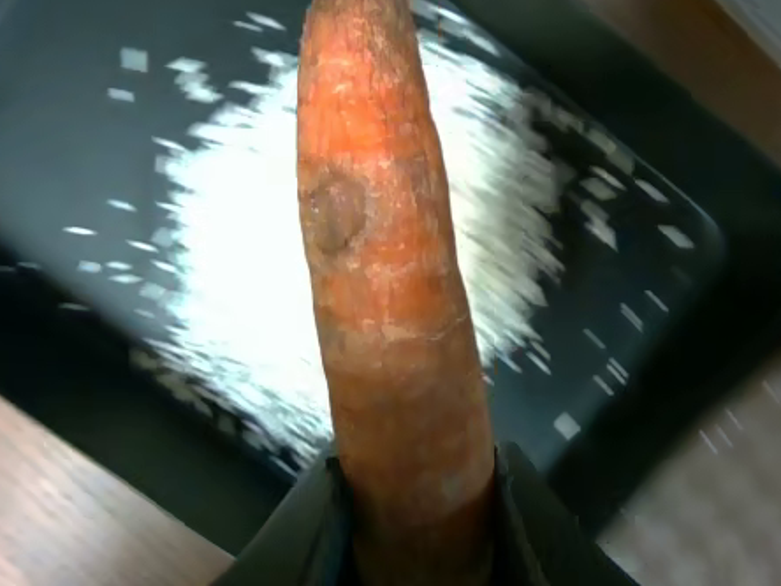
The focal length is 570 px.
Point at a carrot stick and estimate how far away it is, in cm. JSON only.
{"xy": [384, 270], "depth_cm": 7.1}
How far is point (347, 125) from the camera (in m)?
0.07
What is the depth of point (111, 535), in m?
0.21
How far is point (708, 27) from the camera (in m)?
0.19
